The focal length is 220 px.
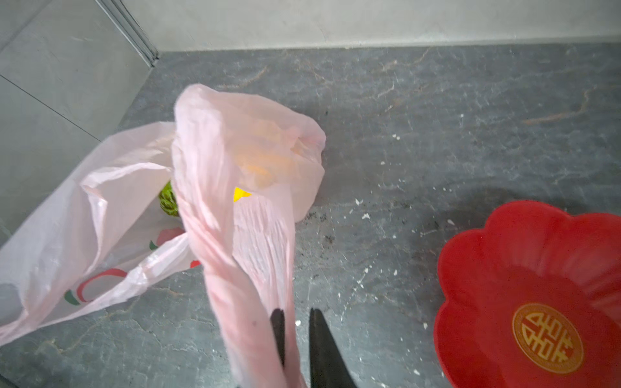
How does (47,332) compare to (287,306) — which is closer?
(287,306)

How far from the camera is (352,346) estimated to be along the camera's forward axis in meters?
0.27

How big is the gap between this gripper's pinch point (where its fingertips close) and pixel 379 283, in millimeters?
233

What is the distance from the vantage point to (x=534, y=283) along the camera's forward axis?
255 mm

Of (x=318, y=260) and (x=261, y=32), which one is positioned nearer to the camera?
(x=318, y=260)

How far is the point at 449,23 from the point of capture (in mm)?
418

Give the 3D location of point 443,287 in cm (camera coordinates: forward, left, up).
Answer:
(23.2, -15.7, -9.4)

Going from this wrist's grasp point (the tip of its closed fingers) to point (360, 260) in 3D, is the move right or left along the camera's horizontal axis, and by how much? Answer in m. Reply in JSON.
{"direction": "right", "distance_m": 0.089}

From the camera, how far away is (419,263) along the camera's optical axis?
289 mm

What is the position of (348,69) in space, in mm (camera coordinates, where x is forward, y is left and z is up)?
(449, -106, 241)

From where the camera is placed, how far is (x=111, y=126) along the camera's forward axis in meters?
0.60

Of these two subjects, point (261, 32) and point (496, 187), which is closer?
point (496, 187)

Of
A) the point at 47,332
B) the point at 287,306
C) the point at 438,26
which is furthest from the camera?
the point at 438,26

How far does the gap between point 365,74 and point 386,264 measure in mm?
343

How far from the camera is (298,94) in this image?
450mm

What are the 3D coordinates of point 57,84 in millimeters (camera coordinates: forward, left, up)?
(486, 537, 230)

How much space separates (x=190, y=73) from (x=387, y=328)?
651mm

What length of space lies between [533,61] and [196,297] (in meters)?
0.66

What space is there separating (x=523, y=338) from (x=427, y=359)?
10.4 centimetres

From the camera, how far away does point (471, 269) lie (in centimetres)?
25.7

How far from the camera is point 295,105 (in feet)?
1.44

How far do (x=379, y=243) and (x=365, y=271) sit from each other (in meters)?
0.04

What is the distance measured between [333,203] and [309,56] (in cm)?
33.7

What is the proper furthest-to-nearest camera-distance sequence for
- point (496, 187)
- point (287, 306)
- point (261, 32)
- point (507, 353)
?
point (261, 32) → point (496, 187) → point (507, 353) → point (287, 306)

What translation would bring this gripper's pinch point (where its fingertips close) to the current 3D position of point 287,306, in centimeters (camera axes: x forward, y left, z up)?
(0.6, 0.3, 0.2)

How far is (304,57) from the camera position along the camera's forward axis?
0.49 meters

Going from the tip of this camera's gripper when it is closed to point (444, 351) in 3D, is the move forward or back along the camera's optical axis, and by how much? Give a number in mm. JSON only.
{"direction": "forward", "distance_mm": 120}
